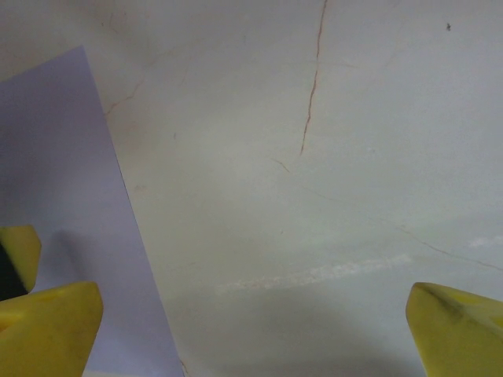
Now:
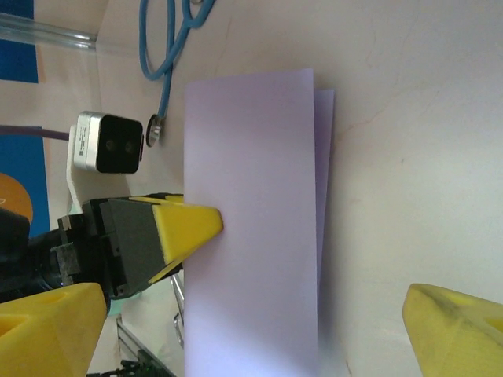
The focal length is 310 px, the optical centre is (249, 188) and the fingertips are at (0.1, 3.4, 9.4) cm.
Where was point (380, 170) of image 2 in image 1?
[156, 150]
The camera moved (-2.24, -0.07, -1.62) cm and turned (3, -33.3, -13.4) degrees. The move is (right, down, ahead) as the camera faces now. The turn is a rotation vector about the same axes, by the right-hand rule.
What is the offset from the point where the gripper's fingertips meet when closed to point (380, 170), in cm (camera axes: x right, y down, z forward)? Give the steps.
Same point in image 1: (156, 150)
Lens distortion: small
Without the rotation = (156, 150) rotated by (-3, 33.3, 13.4) degrees = (349, 168)
Disparity in x = 349 - 380 = -31 px
Pixels from centre = 349 - 249 = 100 px
Depth = (focal length * move right - pixels from centre * move ahead) / disparity = (310 * (-2.24) - 100 * (-1.62)) / (-31) = (-694.4 - (-162)) / (-31) = -532.4 / (-31) = 17.2 cm
Right of the camera = (x - centre x) * depth / focal length = (380 - 249) * 17.2 / 310 = 7.3 cm
Down from the camera = (y - centre y) * depth / focal length = (170 - 188) * 17.2 / 310 = -1.0 cm
From the fingertips = (right, down, depth) - fingertips = (7.3, -1.0, 17.2) - (0.1, 3.4, 9.4) = (7.2, -4.4, 7.8) cm
Between the fingers? no
